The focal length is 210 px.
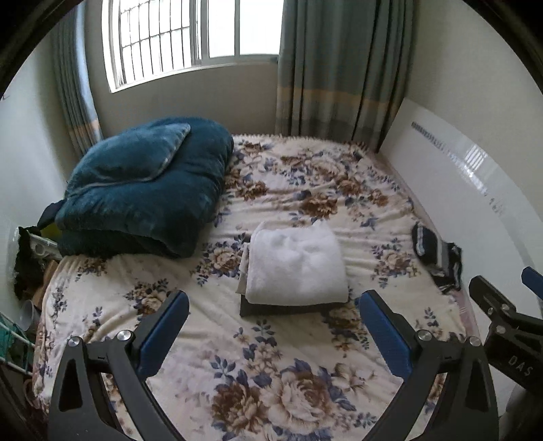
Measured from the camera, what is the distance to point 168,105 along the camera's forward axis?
113.8 cm

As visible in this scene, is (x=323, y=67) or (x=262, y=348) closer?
(x=262, y=348)

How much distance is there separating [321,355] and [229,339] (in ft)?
0.786

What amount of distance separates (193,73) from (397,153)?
1.427m

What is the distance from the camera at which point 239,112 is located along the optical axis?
1.233 m

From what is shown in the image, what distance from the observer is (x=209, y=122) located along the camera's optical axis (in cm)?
86.0

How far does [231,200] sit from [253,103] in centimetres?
84.0

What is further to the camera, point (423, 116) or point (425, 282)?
point (423, 116)

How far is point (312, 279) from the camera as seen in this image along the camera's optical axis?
0.465m

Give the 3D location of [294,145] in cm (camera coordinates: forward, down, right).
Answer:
(109.5, -48.6, 12.8)

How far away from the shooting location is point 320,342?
47.5 centimetres

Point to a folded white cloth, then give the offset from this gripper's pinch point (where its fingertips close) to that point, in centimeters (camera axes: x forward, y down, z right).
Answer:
(295, 265), offset (35.2, 4.6, 5.5)

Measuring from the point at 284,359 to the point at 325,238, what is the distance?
33.1 centimetres

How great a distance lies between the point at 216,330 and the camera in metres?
0.477

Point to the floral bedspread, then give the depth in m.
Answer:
[271, 373], 0.414 m

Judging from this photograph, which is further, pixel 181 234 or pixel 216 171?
pixel 216 171

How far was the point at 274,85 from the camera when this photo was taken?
3.599 ft

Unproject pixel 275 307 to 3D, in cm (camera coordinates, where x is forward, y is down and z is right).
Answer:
(51.0, 19.8, 0.9)

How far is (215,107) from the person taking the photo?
47.06 inches
